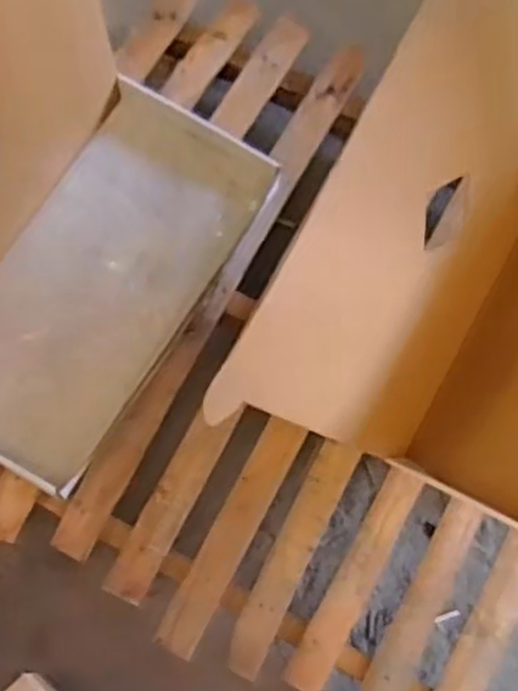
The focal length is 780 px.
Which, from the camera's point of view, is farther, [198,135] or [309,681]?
[198,135]

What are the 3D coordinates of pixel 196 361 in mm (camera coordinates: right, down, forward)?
(-103, 32, 1295)

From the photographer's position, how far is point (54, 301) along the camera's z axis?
1285mm

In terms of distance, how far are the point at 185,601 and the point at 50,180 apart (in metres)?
0.706

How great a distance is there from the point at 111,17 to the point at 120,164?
58.7cm

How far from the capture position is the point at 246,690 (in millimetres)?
1098

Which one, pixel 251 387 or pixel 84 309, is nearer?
pixel 251 387

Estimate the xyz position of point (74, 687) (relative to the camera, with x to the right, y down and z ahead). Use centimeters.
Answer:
(-29.6, 54.5, 117.0)

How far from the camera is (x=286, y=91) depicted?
152.1 centimetres

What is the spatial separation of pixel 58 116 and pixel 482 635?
0.995m

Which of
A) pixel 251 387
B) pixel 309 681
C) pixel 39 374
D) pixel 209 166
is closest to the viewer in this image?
pixel 251 387

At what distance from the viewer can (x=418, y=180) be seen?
0.981m

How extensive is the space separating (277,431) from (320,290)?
0.313 meters

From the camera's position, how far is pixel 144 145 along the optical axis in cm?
139.9

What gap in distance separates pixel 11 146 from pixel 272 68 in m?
0.543

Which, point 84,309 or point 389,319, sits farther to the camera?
point 84,309

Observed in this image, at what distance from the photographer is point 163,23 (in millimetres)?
1535

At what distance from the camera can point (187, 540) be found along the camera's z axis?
1155mm

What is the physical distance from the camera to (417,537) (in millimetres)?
1284

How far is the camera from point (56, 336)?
1252mm

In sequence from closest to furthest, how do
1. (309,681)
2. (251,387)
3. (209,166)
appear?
(251,387)
(309,681)
(209,166)

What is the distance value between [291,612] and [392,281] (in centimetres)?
54.9

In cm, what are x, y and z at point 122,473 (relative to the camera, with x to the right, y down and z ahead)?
(-21.3, 20.1, 119.6)
